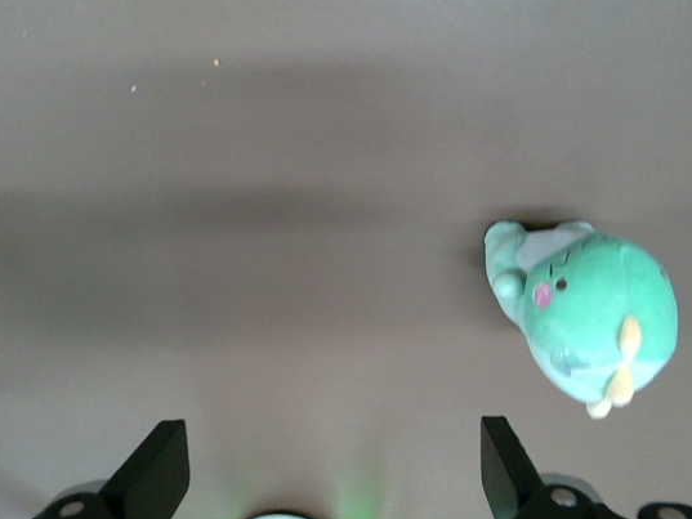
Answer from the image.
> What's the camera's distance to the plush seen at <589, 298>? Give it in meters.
0.327m
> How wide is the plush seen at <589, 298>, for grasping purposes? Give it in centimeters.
10.1cm
